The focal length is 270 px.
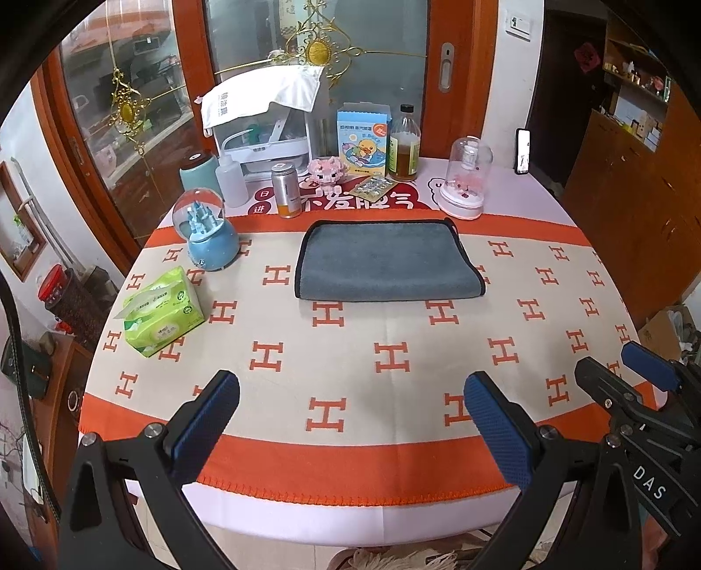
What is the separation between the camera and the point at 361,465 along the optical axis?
0.27 m

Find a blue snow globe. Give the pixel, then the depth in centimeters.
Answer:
(210, 236), 41.7 centimeters

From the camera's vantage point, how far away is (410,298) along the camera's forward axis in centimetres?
40.6

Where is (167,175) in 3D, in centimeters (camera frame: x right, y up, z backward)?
(-113.9, 76.4, -128.2)

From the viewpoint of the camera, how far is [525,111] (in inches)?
22.07

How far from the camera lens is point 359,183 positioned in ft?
2.06

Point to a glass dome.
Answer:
(466, 177)

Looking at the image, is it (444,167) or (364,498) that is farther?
(444,167)

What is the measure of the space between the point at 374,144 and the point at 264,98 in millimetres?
285

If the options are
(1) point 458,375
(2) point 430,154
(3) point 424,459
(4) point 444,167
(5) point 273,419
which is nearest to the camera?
(3) point 424,459

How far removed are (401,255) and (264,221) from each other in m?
0.30

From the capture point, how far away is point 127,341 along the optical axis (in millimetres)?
308

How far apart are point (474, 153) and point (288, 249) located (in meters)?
0.41

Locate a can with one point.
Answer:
[286, 189]

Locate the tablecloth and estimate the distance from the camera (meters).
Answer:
[394,364], 0.352 meters

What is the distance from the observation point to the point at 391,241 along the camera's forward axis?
479 millimetres

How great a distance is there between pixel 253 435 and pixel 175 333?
0.21 m

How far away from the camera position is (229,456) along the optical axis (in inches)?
10.87

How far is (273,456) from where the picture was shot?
0.919 ft

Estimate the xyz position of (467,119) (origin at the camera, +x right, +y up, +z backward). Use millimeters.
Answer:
(356, 532, -622)

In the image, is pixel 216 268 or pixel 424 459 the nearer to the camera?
pixel 424 459

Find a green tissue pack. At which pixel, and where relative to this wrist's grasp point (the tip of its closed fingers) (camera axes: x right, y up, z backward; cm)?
(160,314), offset (-28.5, 0.9, -20.6)

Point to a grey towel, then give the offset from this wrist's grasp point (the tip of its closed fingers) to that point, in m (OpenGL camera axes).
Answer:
[388,262], offset (0.066, 0.092, -0.317)
